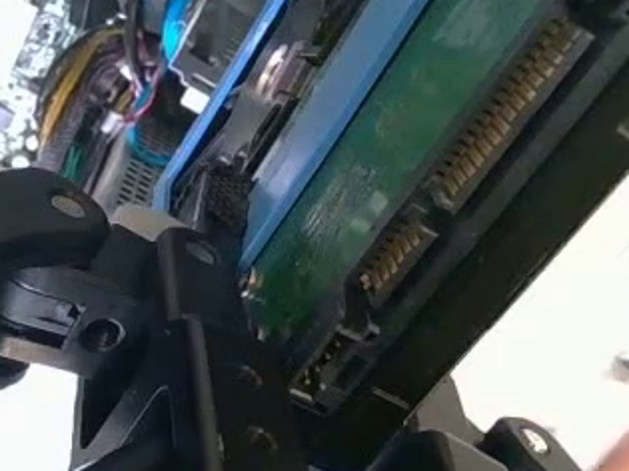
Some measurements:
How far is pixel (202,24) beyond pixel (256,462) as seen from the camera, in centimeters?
20.5 cm farther.
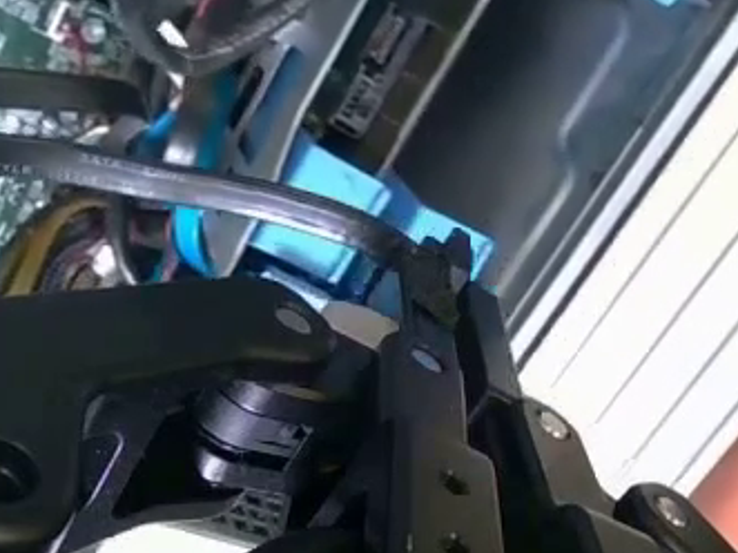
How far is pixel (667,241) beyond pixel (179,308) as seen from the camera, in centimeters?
31.7 cm farther.
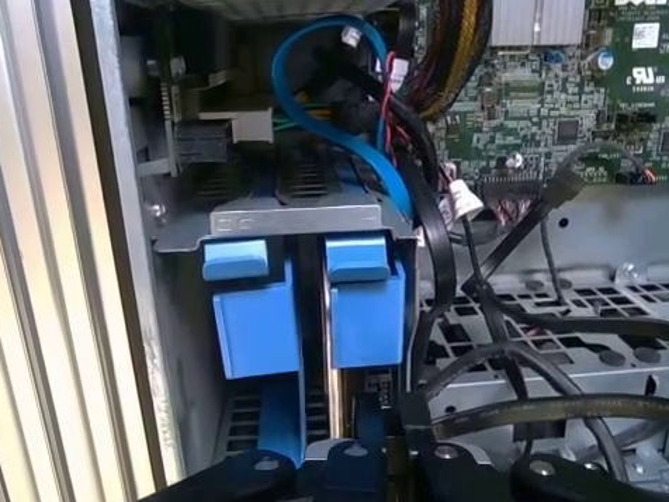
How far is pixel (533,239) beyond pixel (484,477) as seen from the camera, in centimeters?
20.9 cm farther.
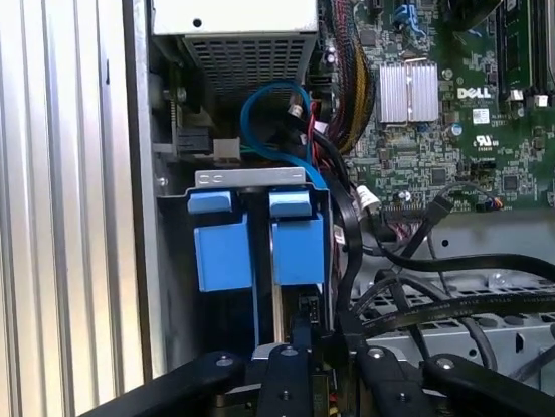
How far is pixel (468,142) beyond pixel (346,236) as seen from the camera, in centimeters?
10.2 cm farther.
